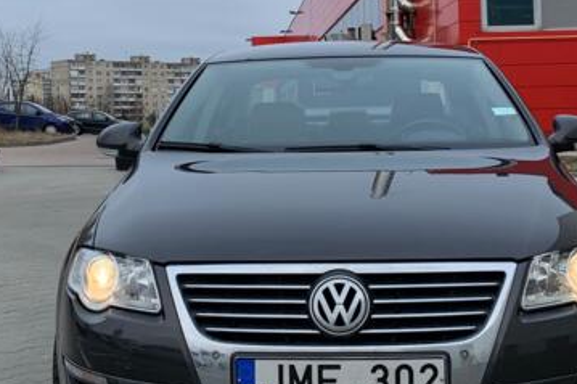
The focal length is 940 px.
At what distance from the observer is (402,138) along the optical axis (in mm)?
3845

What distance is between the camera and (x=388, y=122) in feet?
13.0

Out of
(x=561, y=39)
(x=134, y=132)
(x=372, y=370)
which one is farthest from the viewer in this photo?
(x=561, y=39)

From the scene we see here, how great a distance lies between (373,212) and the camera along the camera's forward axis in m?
2.87

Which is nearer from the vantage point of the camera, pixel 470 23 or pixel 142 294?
pixel 142 294

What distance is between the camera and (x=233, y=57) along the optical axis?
4662 millimetres

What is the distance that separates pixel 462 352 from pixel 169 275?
0.85m

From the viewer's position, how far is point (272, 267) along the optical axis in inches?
105

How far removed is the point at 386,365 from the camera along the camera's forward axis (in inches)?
101

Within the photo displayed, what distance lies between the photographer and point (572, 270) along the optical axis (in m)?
2.77

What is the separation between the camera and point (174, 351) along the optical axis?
2663 mm

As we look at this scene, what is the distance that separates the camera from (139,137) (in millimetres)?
4535

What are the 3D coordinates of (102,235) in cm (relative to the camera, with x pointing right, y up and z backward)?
(-59, -14, -299)

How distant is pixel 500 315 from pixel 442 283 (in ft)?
0.59

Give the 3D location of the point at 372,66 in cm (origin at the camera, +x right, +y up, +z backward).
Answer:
(40, 59, -440)

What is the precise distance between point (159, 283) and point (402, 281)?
699 mm

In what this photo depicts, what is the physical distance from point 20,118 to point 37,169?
21655 mm

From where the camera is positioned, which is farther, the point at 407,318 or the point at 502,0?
the point at 502,0

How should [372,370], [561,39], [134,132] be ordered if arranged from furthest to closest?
[561,39]
[134,132]
[372,370]

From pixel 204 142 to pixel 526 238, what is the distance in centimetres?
163

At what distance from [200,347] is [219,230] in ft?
1.19

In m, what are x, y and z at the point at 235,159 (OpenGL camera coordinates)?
(-0.20, 0.12, -3.61)

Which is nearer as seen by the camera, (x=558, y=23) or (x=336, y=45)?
(x=336, y=45)
